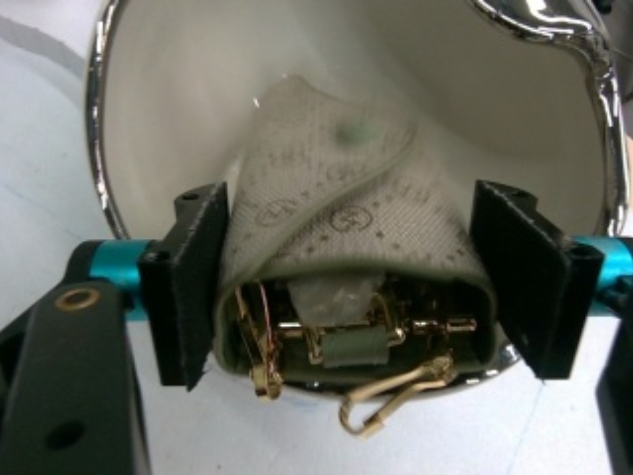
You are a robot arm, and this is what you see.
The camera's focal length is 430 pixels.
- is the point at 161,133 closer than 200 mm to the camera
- yes
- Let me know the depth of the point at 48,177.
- Close to 160 mm.
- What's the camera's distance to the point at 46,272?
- Somewhere near 150 mm.
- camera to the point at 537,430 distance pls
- The point at 537,430 sits about 189 mm away.
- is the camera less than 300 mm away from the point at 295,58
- yes
